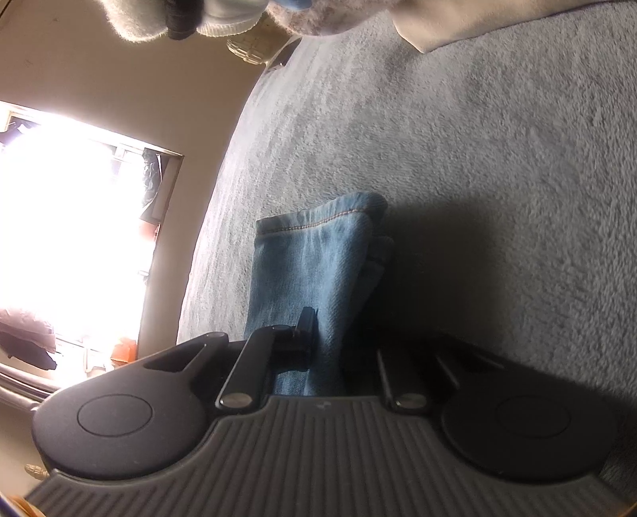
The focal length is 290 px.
Q: How far into the scene is point (397, 62), counting from the camera? Reply in plain English.
A: From where the picture was taken, point (397, 62) is about 179mm away.
Q: How far from the camera would you say point (116, 401) is? Reply in plain English.
A: Point (116, 401) is at a depth of 48mm.
Q: Please tell me the depth of point (135, 183) as seen from the camera. Reply in plain English.
A: The estimated depth of point (135, 183) from the camera is 1778mm.
Q: Point (159, 248) — depth? Reply in plain English.
A: Along the camera's viewing axis, point (159, 248) is 1326mm out.
Q: Would point (380, 51) be farther from the viewpoint than point (492, 79)?
A: yep
Q: How much distance lies between point (116, 401) and point (492, 79), point to point? Reply in plain English.
A: Taking depth into account, point (116, 401) and point (492, 79) are 175mm apart.
